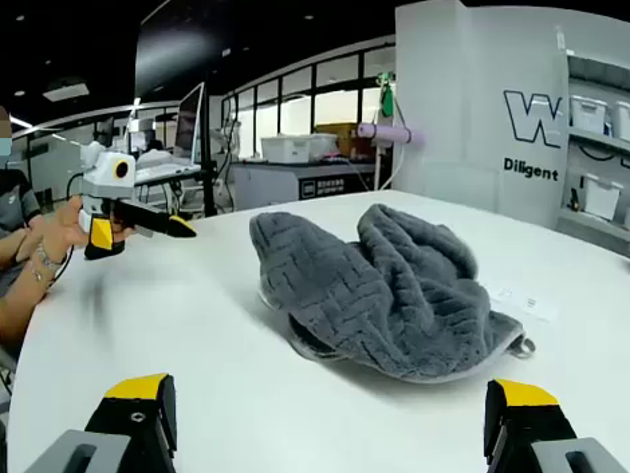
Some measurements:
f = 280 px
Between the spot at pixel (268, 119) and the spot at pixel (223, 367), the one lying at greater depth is the spot at pixel (268, 119).
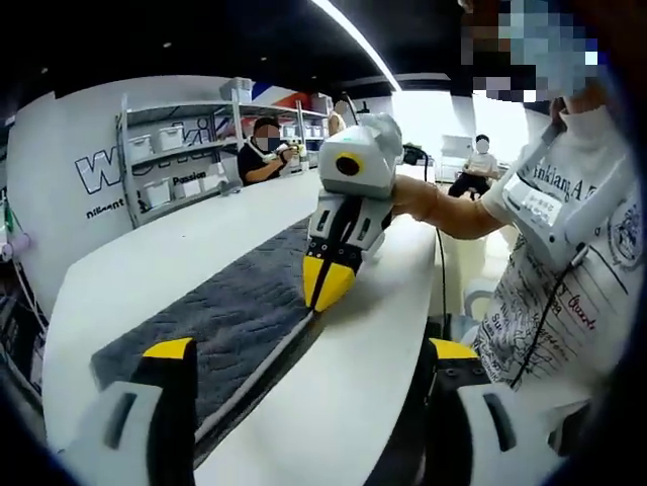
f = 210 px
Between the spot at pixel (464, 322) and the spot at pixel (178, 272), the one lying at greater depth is the spot at pixel (464, 322).
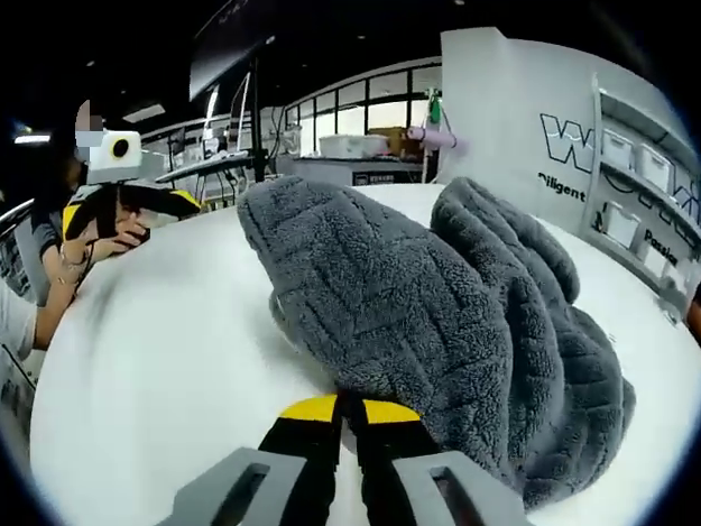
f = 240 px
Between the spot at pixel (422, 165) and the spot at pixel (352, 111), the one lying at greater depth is the spot at pixel (352, 111).
